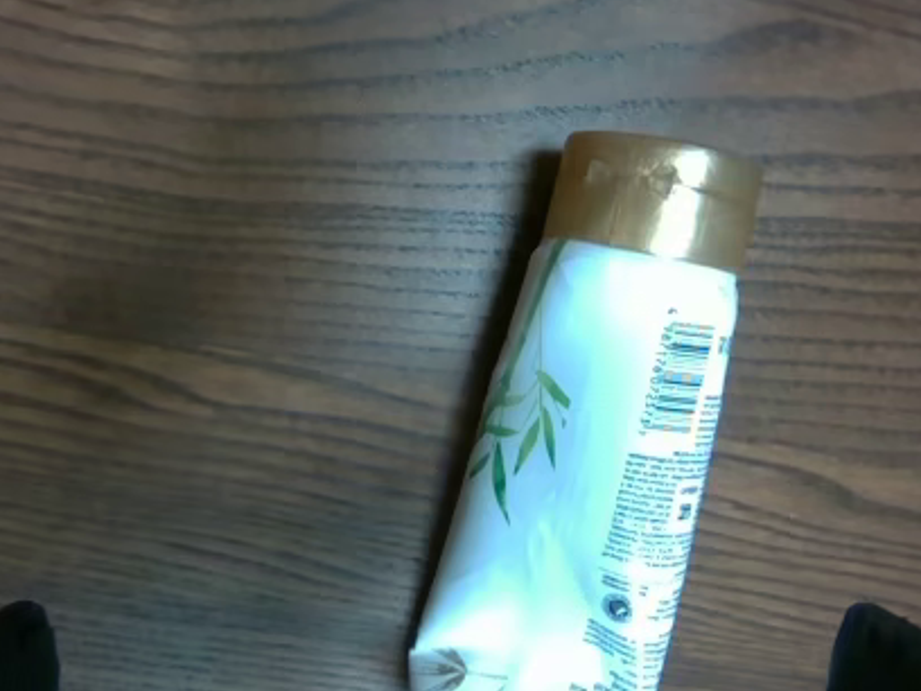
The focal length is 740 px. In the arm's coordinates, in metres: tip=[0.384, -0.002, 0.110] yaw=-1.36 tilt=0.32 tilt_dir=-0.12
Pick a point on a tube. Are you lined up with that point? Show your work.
Tube: at (542, 646)
Where the gripper would land: (386, 440)
Gap right in the image ≈ 0.039 m
Gap up in the image ≈ -0.049 m
Image right, in the arm's axes = (cos(yaw), sin(yaw)) = (cos(-1.36), sin(-1.36)) = (0.209, -0.978)
Image up, in the arm's axes = (-sin(yaw), cos(yaw)) = (0.978, 0.209)
Move = gap right × image right + gap up × image up = 0.039 × (0.209, -0.978) + (-0.049) × (0.978, 0.209) = (-0.040, -0.048) m
Goal = tip + move = (0.384, -0.002) + (-0.040, -0.048) = (0.344, -0.050) m
Length of the move = √((-0.040)² + (-0.048)²) = 0.062 m
Lined up (within 0.02 m)? 0.062 ≥ 0.02, so no
